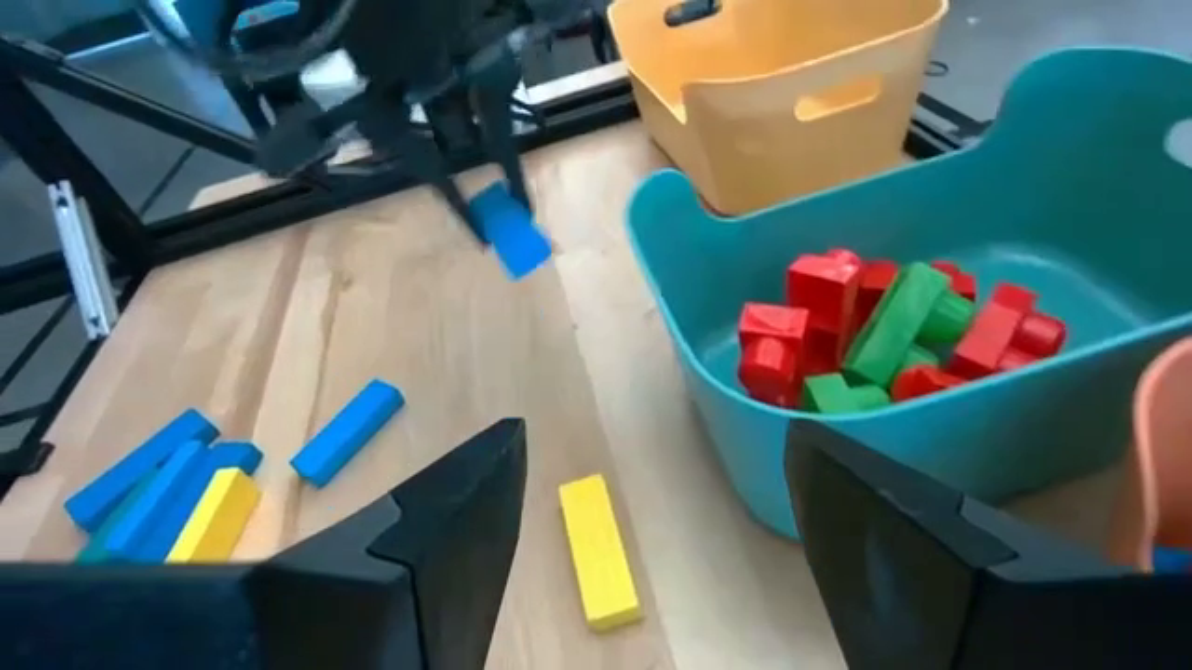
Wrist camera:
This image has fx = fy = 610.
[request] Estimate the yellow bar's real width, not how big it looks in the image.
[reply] 2.5 centimeters
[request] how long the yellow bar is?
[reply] 7.4 centimeters
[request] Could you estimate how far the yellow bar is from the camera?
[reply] 28.5 centimeters
